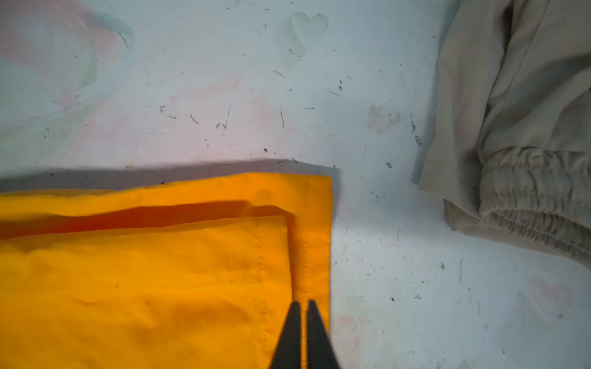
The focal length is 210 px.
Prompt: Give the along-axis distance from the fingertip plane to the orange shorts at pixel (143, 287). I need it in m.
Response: 0.045 meters

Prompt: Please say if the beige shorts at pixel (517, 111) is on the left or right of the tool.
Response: right

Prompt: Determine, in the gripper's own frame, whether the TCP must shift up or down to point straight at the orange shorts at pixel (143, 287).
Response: down

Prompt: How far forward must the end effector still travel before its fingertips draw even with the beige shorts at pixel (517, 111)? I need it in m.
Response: 0.099 meters

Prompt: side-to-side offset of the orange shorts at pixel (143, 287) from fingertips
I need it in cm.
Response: left: 11.2 centimeters

